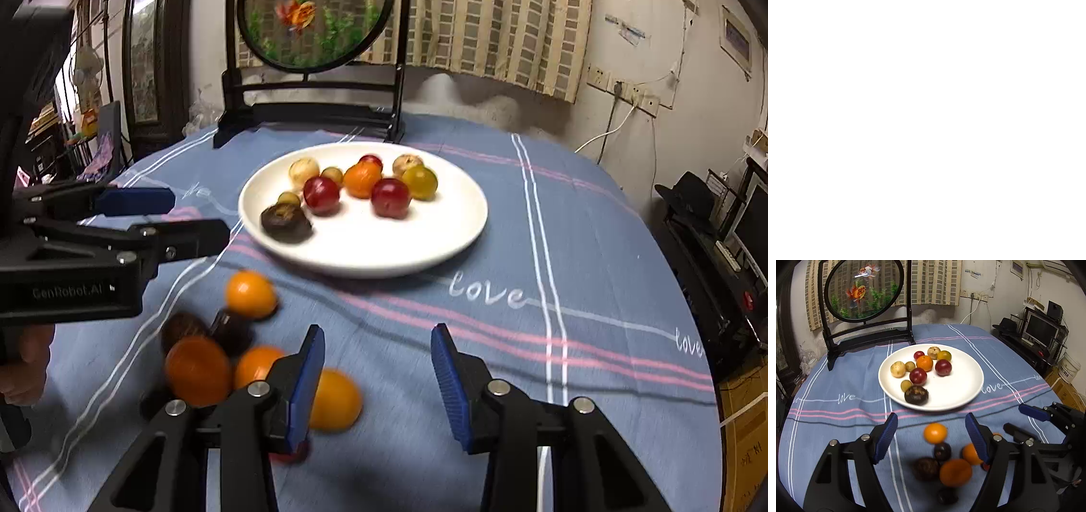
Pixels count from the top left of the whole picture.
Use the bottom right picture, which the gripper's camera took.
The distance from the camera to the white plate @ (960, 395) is 25.2 centimeters.
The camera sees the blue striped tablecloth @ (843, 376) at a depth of 29.0 centimeters.
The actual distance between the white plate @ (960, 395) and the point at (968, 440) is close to 10.0 centimeters.
